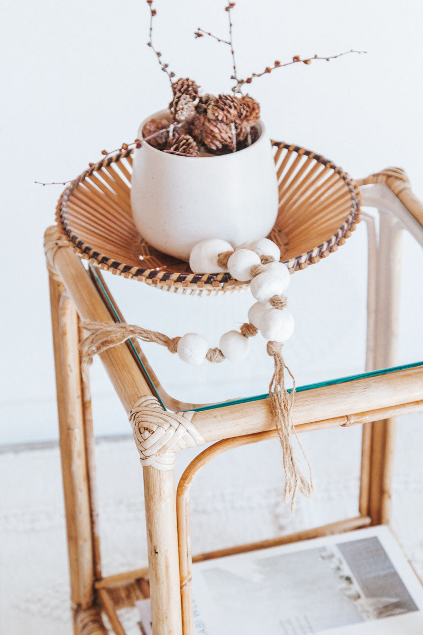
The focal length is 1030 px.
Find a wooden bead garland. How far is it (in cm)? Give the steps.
Location: (232, 341)
Endpoints: (191, 253), (311, 491)
Size in pixels = √((311 - 191)² + (491 - 253)²) = 267 px
Actual size ≈ 24.9 cm
Distance = focal length · actual size / size in pixels = 1030 · 24.9 / 267 = 96.1 cm
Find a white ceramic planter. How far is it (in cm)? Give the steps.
Location: (203, 196)
Endpoints: (130, 202), (276, 189)
Size in pixels = √((276 - 130)² + (202 - 189)²) = 147 px
Actual size ≈ 14.7 cm
Distance = focal length · actual size / size in pixels = 1030 · 14.7 / 147 = 103.0 cm
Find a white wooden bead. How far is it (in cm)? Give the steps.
Location: (208, 255)
Endpoints: (191, 270), (226, 241)
Size in pixels = √((226 - 191)² + (270 - 241)²) = 45 px
Actual size ≈ 4.5 cm
Distance = focal length · actual size / size in pixels = 1030 · 4.5 / 45 = 103.0 cm
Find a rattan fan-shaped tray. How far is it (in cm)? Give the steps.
Location: (135, 258)
Endpoints: (61, 230), (358, 207)
Size in pixels = √((358 - 61)² + (230 - 207)²) = 298 px
Actual size ≈ 32.4 cm
Distance = focal length · actual size / size in pixels = 1030 · 32.4 / 298 = 112.0 cm
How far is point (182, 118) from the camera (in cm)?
103.2
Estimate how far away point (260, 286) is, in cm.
93.7
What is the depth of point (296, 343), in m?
1.01
